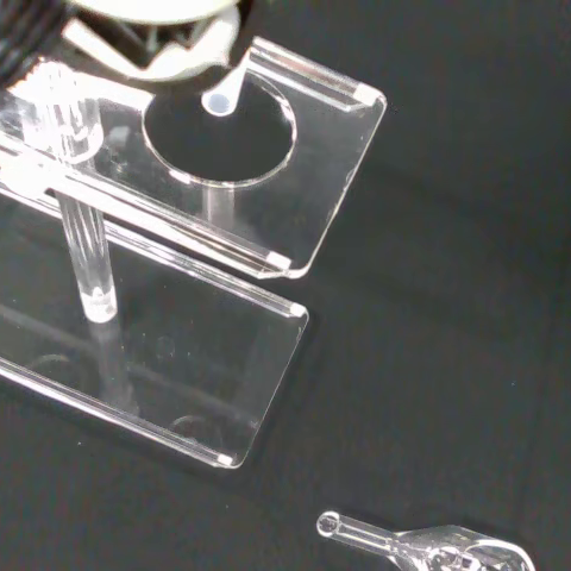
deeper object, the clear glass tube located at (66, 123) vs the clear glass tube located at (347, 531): the clear glass tube located at (347, 531)
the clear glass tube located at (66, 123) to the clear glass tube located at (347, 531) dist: 23.5 centimetres
